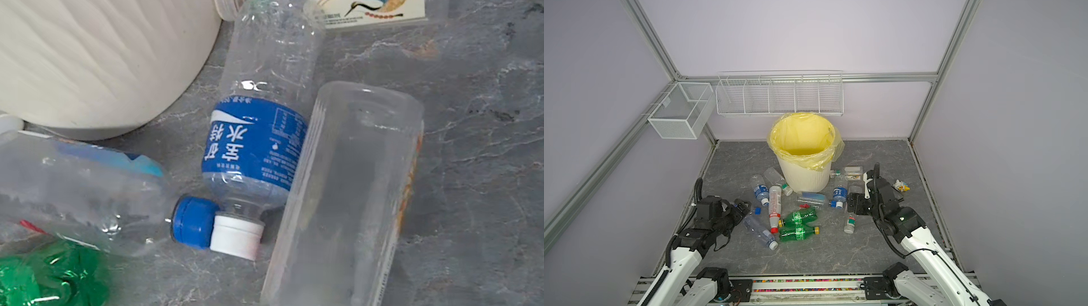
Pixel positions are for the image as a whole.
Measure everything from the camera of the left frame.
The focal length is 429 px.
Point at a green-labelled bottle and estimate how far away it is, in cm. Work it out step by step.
Location: (332, 231)
Edges: (267, 273), (380, 304)
Apparent size = √((380 − 267)² + (304 − 273)²) = 117 px
Actual size ≈ 5.9 cm
Distance from the camera = focal length × actual size / apparent size = 429 × 5.9 / 117 = 21.6 cm
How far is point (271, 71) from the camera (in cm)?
26.5
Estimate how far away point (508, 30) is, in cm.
28.4
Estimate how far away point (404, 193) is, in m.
0.226
